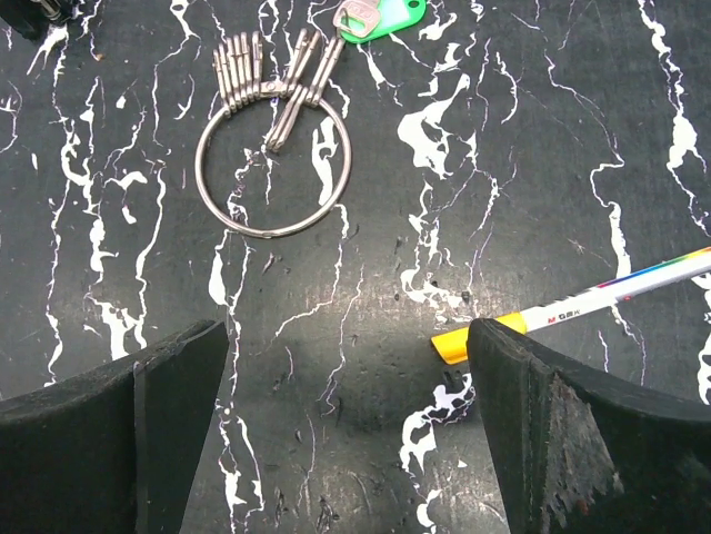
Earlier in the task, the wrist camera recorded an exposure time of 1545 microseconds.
Which is nearer to us in this shot, the green tag near <378, 18> or the orange cap near <453, 345>?
The orange cap is nearer.

Give me the depth of the spot at <154, 124>. A rough figure will do.
Roughly 24 cm.

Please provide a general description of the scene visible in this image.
Two dark gripper fingers extend over a black surface with white, marble-like veins. A metal ring carrying several slender metal pieces lies near the top, close to a green tag, and a white marker with a yellow-orange cap lies at the right. Part of a black object is visible in the top left corner.

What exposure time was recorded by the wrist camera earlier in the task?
1545 microseconds

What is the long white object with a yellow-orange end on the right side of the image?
It is a marker or pen with its cap on.

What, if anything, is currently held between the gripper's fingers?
Nothing

how far apart the spot at <81, 451> and the green tag near <378, 18>
A rough figure will do.
About 24 cm apart.

farther from camera: the spot at <382, 246> or the spot at <81, 451>?
Probably the spot at <382, 246>.

